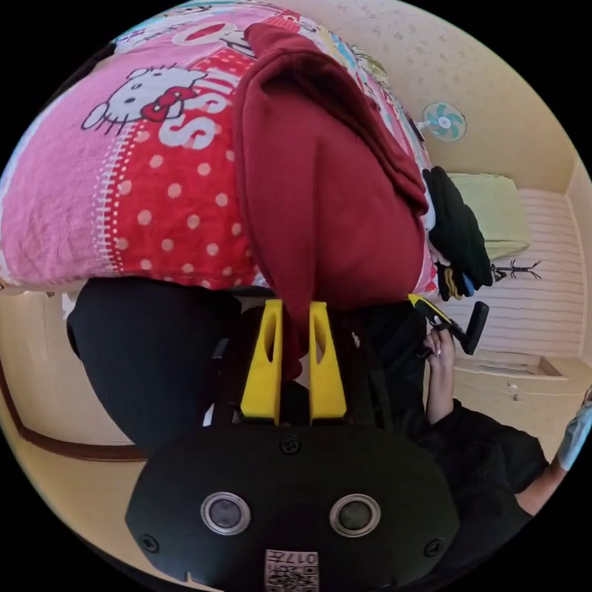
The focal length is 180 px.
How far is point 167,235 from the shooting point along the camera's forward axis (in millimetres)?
90

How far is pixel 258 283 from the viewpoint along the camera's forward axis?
0.556 feet

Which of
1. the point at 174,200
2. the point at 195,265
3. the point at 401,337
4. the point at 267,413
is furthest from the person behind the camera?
the point at 401,337

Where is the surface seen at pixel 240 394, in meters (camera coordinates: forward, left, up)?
(0.064, 0.023, -0.040)

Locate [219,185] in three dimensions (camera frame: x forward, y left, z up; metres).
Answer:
(0.097, 0.049, 0.071)

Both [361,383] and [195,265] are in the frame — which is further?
[195,265]

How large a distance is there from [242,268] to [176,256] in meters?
0.052

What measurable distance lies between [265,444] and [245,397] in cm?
2.3

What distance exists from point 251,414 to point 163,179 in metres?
0.128

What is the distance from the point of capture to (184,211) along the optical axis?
0.089m

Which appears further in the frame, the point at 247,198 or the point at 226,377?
the point at 247,198

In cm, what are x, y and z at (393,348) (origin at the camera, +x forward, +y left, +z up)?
(49.8, -30.4, -16.2)

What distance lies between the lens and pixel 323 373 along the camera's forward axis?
0.074 meters

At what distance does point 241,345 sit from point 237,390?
0.081 feet

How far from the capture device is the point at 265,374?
2.87 inches

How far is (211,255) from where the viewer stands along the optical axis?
0.115 meters

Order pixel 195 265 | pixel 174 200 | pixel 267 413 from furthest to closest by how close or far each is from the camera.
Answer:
1. pixel 195 265
2. pixel 174 200
3. pixel 267 413

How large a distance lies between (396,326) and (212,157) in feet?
2.039

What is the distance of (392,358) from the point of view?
48.1 cm

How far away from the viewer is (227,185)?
0.100 meters

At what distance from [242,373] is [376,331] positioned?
1.894 ft

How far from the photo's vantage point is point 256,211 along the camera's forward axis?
4.22 inches
